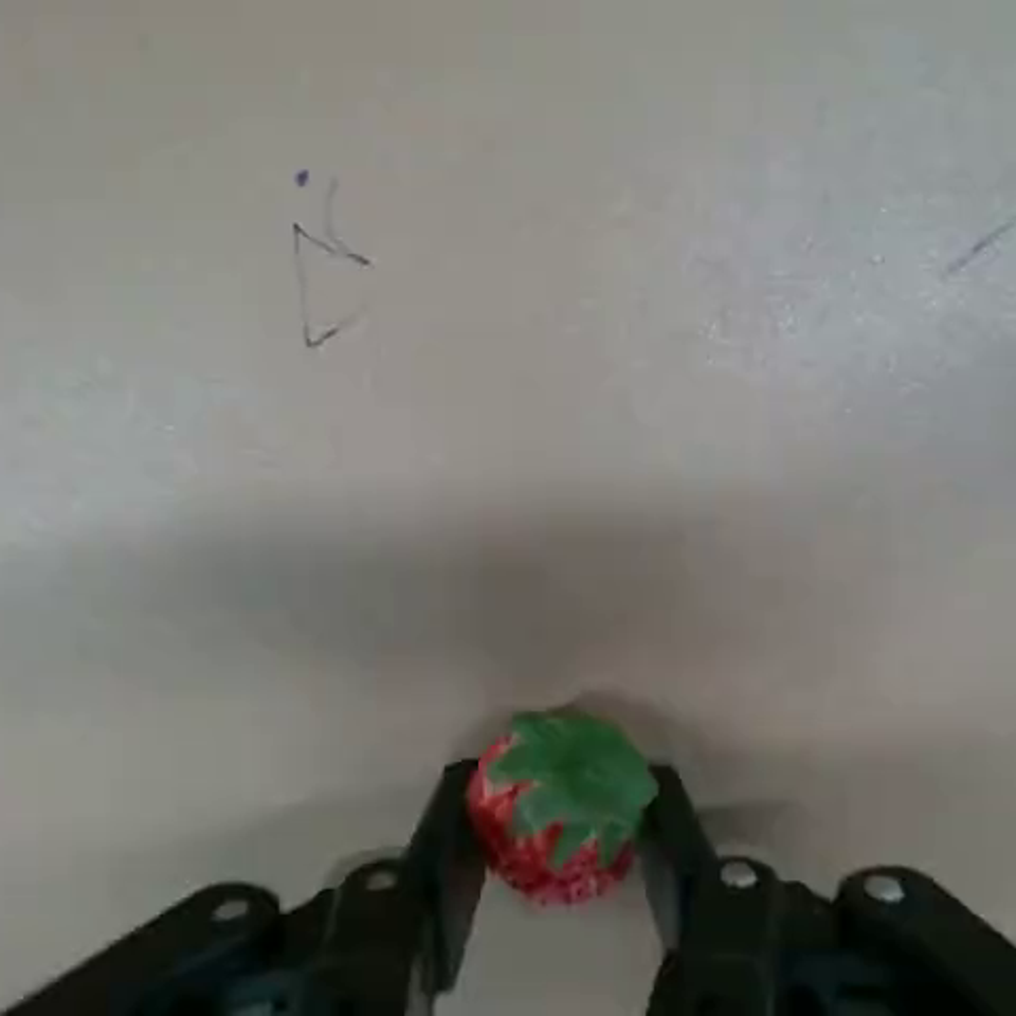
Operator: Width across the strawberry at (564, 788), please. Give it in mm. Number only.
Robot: 27
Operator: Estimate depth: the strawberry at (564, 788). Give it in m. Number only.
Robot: 0.129
